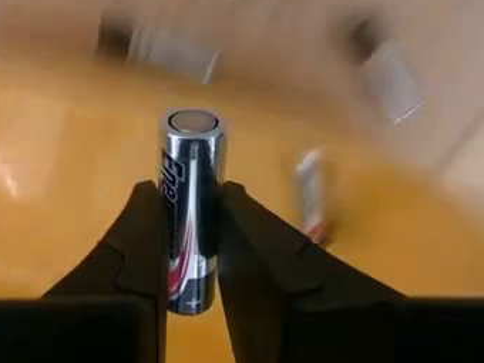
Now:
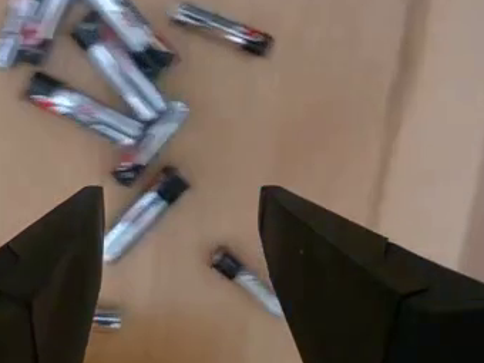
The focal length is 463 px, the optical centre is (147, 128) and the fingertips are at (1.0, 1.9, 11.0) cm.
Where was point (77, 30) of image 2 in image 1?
out of view
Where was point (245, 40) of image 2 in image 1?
out of view
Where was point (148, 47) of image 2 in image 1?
out of view
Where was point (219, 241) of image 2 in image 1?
[358, 13]
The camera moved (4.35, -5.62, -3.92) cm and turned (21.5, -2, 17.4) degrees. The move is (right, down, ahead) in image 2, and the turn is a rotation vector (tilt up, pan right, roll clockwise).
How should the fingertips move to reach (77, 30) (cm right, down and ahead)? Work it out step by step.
Same point in image 1: out of view, so can't triangulate
Depth by eye ≈ 18.4 cm
Right of the camera = (x - centre x) · depth / focal length = (77 - 147) · 18.4 / 463 = -2.8 cm
Down from the camera = (y - centre y) · depth / focal length = (30 - 128) · 18.4 / 463 = -3.9 cm
Offset = (right, down, depth) - fingertips = (-2.8, -3.9, 18.4) - (1.0, 1.9, 11.0) = (-3.8, -5.8, 7.4) cm
Between the fingers? no
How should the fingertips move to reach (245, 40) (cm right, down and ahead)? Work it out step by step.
Same point in image 1: out of view, so can't triangulate
Depth by eye ≈ 18.8 cm
Right of the camera = (x - centre x) · depth / focal length = (245 - 147) · 18.8 / 463 = 4.0 cm
Down from the camera = (y - centre y) · depth / focal length = (40 - 128) · 18.8 / 463 = -3.6 cm
Offset = (right, down, depth) - fingertips = (4.0, -3.6, 18.8) - (1.0, 1.9, 11.0) = (3.0, -5.5, 7.8) cm
Between the fingers? no
